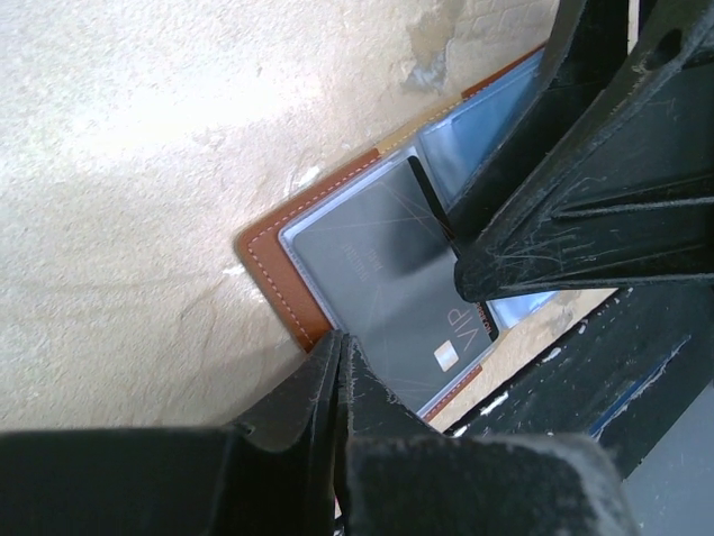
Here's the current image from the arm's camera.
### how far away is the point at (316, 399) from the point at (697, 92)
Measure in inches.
Close to 4.7 inches.

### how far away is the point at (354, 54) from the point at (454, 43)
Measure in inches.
Close to 1.8 inches.

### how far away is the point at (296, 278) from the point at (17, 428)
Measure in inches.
Close to 3.2 inches.

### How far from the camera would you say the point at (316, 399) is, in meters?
It's roughly 0.088 meters from the lens.

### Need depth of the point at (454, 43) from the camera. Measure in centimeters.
I'd estimate 16.6 centimeters.

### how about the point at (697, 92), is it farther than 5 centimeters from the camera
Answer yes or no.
Yes.

